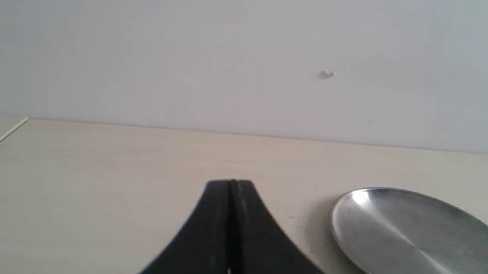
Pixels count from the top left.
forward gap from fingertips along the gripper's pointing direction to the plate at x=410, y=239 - 284 millimeters
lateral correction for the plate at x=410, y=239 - Right
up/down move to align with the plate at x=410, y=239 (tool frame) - Down 244 millimeters
